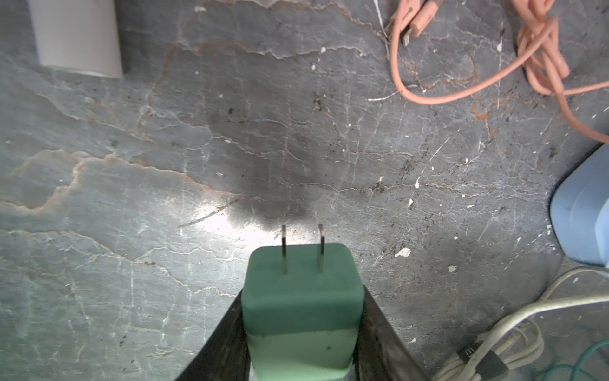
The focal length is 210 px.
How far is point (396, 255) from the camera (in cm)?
16.3
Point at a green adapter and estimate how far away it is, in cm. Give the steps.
Position in the image: (303, 287)
Edges: (241, 304), (363, 301)
Size in pixels = √((363 - 241)² + (304 - 301)²) = 122 px
Real size ≈ 4.0 cm
Depth = focal length × real size / size in pixels = 210 × 4.0 / 122 = 6.9 cm
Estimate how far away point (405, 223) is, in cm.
15.7
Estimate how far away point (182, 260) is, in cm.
13.3
